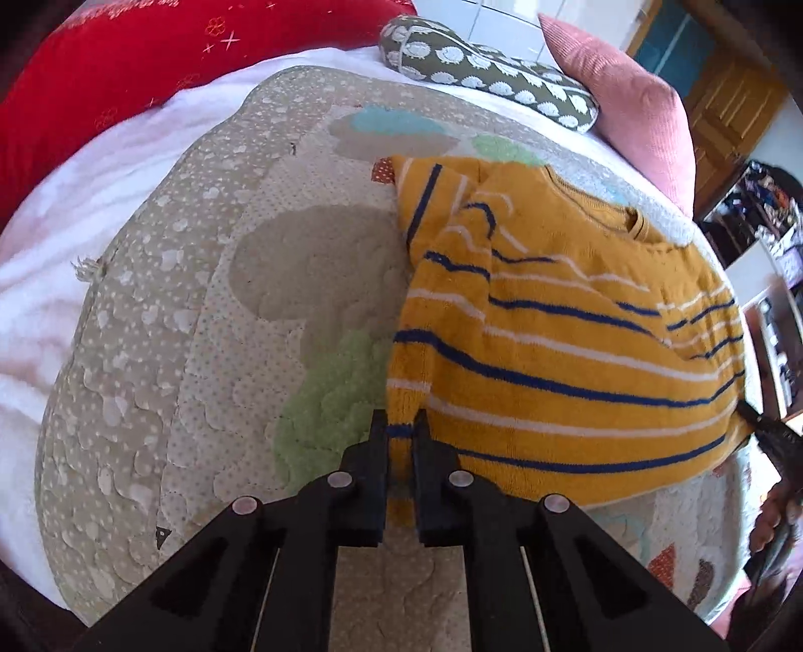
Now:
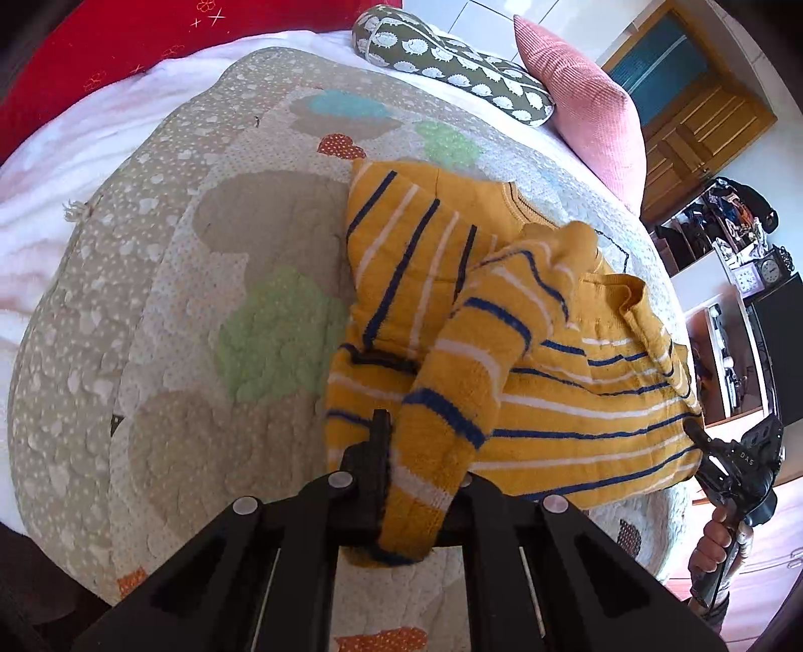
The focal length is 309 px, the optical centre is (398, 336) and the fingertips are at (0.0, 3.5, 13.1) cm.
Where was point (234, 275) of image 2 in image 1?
[289, 347]
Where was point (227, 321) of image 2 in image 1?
[286, 410]
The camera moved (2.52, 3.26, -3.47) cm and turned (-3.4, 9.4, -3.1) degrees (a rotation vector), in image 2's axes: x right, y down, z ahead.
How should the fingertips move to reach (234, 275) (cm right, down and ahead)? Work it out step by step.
Match in image 1: (289, 347)
Lens distortion: too large to triangulate
Depth by eye ~ 17.3 cm
Right of the camera ~ -10.4 cm
Down from the camera ~ -3.9 cm
Offset = (right, down, depth) - fingertips = (-10.4, -3.9, 17.3) - (0.0, 3.5, 13.1) = (-10.4, -7.4, 4.2) cm
Would closing now pinch that exact spot? no
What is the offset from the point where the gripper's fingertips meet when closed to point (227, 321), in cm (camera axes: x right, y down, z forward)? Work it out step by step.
Match in image 1: (286, 410)
Lens distortion: too large to triangulate
Depth by eye ~ 16.2 cm
Right of the camera ~ -10.1 cm
Down from the camera ~ -0.9 cm
Offset = (right, down, depth) - fingertips = (-10.1, -0.9, 16.2) - (0.0, 3.5, 13.1) = (-10.1, -4.4, 3.1) cm
Would closing now pinch that exact spot? no
